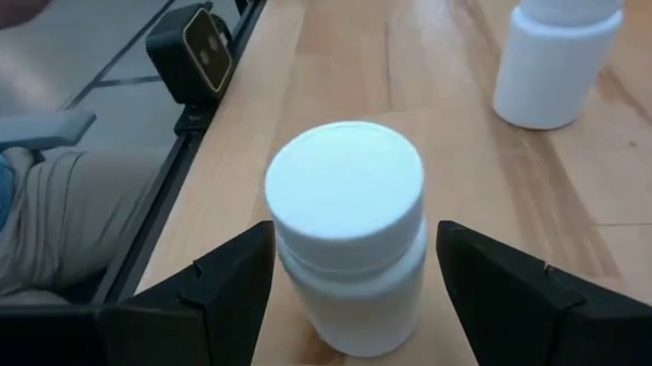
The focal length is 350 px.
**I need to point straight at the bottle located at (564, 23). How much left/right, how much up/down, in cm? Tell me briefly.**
Shift it 8.4 cm to the right and 6.4 cm up.

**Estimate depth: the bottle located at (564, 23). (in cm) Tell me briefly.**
13.5 cm, roughly.

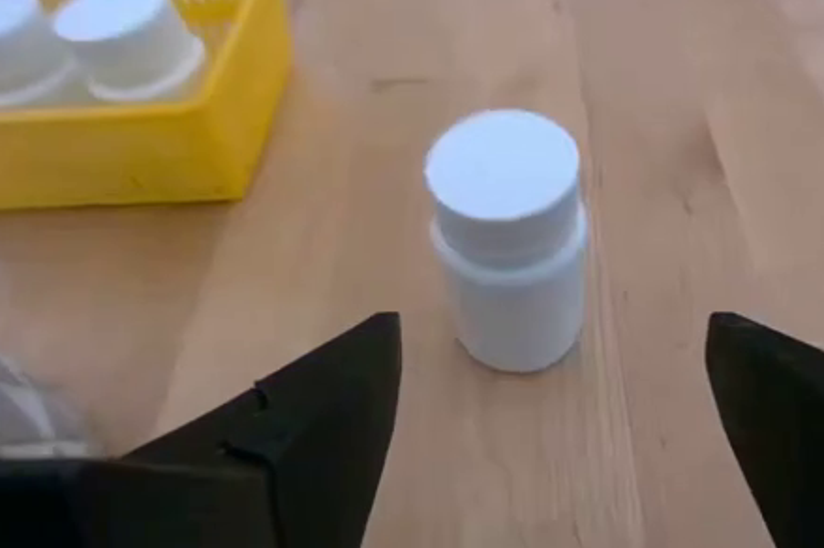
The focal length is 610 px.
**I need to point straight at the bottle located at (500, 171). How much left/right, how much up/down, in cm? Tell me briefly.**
Shift it 0.9 cm to the left and 1.9 cm up.

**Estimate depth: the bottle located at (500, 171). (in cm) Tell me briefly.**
14.3 cm, roughly.

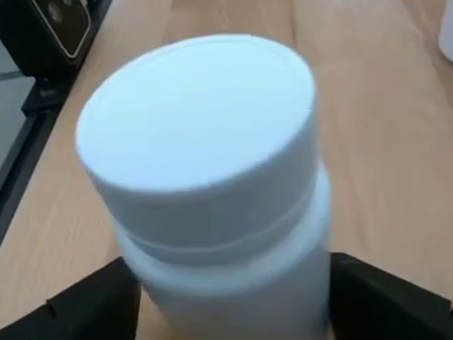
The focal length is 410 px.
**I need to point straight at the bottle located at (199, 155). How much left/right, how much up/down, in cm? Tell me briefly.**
Shift it 0.9 cm to the left and 4.2 cm up.

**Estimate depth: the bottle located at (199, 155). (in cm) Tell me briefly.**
5.3 cm, roughly.

